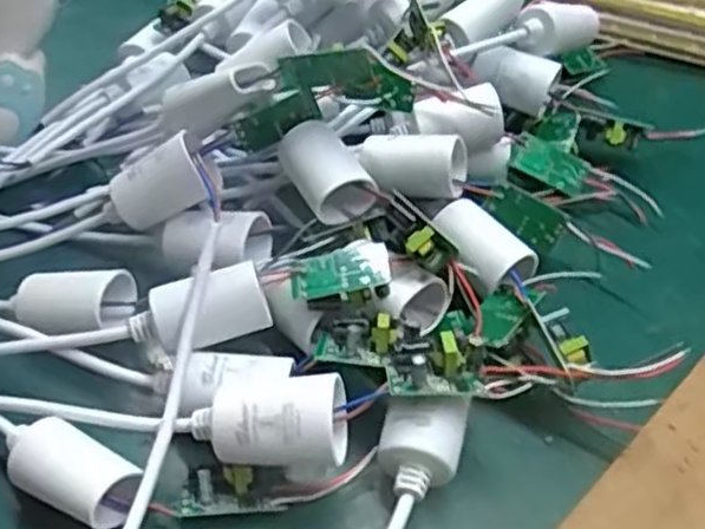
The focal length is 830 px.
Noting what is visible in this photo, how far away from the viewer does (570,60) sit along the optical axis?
0.491m

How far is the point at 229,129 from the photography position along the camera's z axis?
0.362 m

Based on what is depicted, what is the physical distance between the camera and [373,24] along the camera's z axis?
0.450 metres

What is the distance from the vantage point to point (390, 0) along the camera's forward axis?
440mm

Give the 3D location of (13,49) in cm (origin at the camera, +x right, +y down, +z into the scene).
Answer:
(-17.6, -11.2, 42.6)

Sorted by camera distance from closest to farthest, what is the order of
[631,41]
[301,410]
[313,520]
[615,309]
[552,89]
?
[301,410] → [313,520] → [615,309] → [552,89] → [631,41]

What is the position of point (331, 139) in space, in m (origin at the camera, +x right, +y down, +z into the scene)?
(-0.009, -0.054, 0.360)

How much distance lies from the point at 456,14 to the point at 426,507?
0.250 metres

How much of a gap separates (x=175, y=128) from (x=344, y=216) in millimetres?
82

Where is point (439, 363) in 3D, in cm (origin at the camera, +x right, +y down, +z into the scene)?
(3.0, 3.4, 29.2)

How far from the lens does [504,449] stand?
317 millimetres

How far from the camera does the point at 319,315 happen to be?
32.4cm

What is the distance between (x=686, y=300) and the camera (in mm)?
376

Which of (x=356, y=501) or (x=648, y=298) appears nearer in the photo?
(x=356, y=501)

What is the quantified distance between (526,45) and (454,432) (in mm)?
230

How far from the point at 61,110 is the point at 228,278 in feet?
0.584

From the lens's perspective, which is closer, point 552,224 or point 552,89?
point 552,224

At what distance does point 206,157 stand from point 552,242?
159 millimetres

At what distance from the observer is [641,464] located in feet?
1.015

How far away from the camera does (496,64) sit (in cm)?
43.7

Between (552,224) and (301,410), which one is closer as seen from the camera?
(301,410)

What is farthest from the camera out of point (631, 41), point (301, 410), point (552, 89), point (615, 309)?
point (631, 41)

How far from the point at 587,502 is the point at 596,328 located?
0.087m
